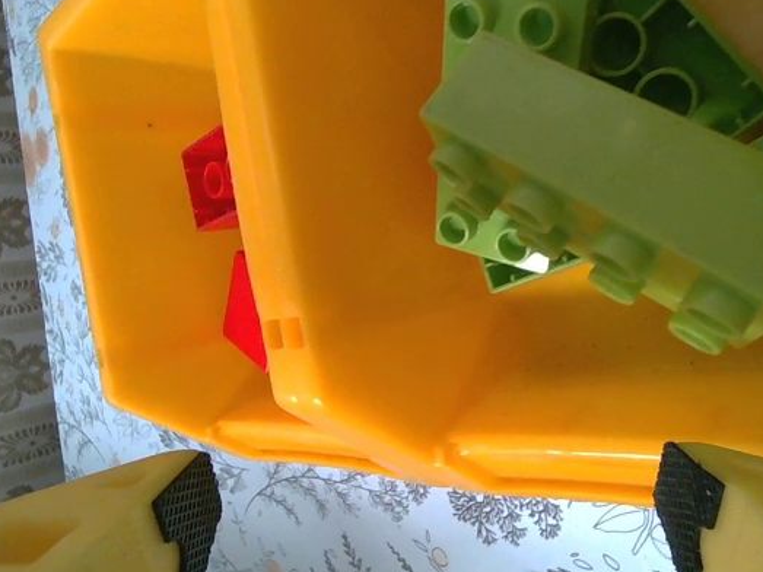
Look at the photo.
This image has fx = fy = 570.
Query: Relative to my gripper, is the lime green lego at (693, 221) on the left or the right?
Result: The lime green lego at (693, 221)? right.
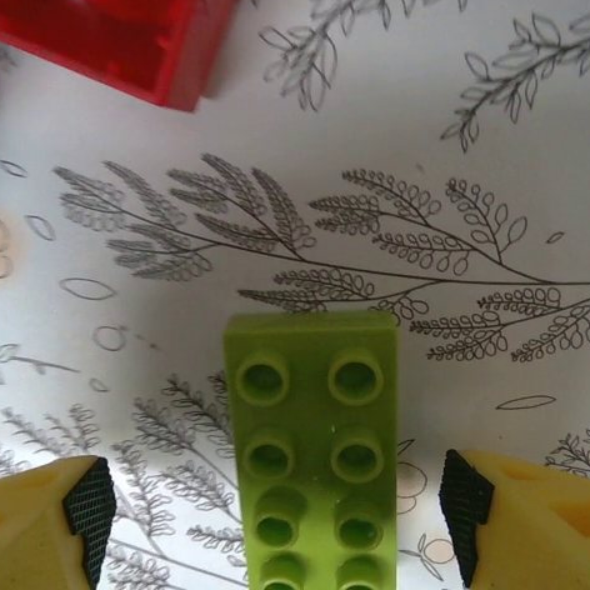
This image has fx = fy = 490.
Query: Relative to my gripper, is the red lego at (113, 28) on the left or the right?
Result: The red lego at (113, 28)? left.
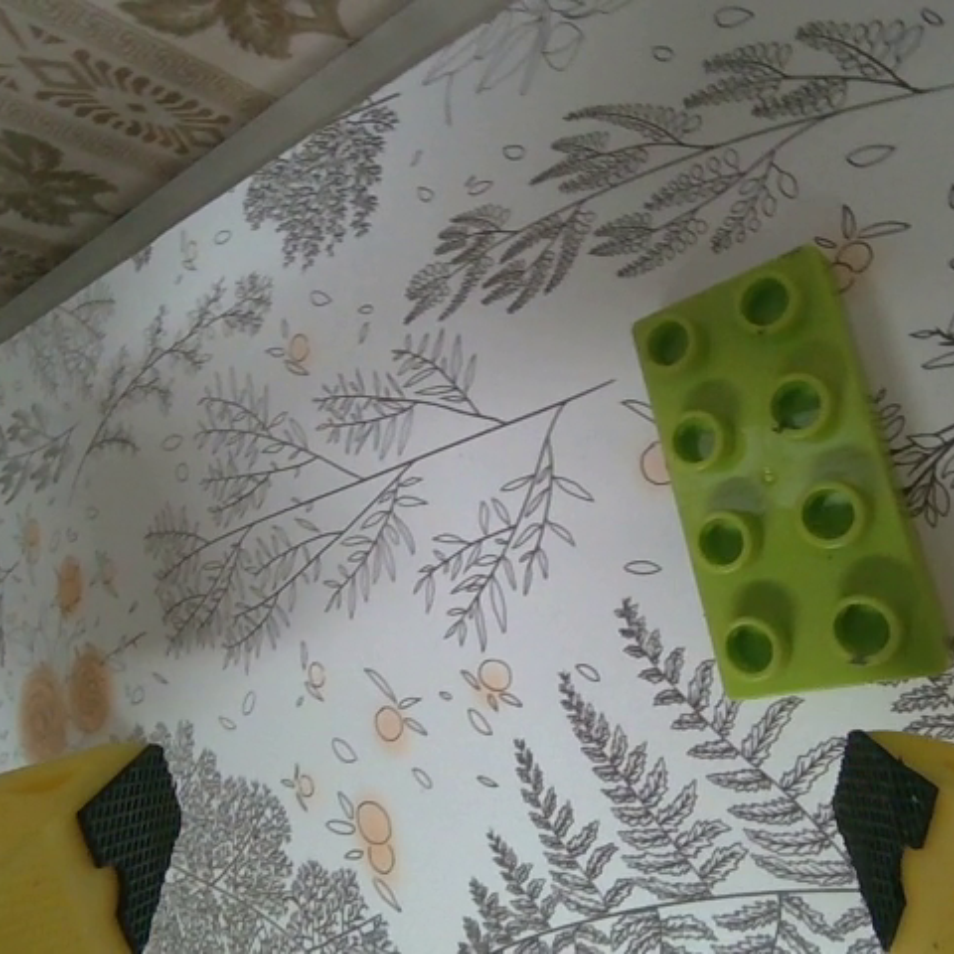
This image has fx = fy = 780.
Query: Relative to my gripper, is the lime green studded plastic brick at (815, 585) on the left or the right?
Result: The lime green studded plastic brick at (815, 585)? right.
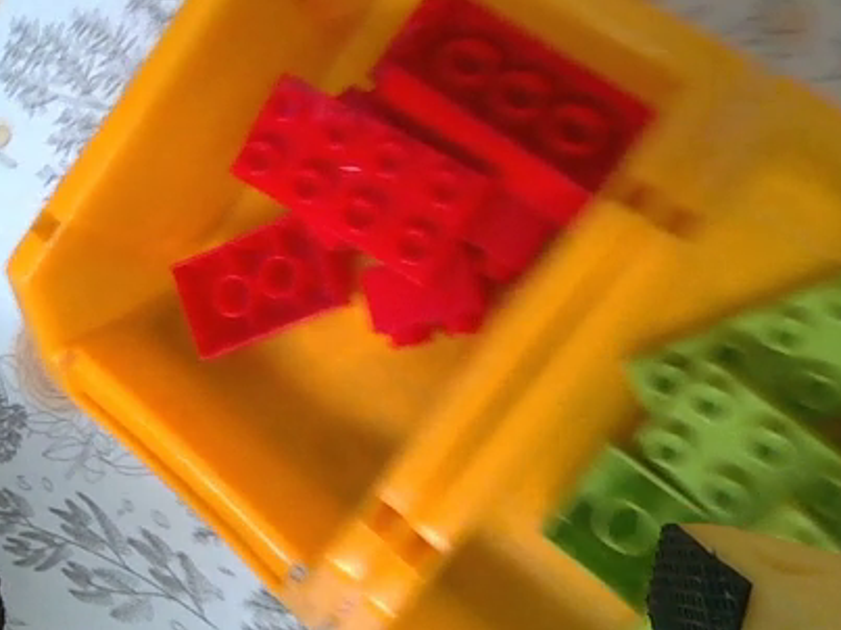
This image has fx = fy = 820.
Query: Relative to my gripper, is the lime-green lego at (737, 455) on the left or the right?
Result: The lime-green lego at (737, 455)? right.
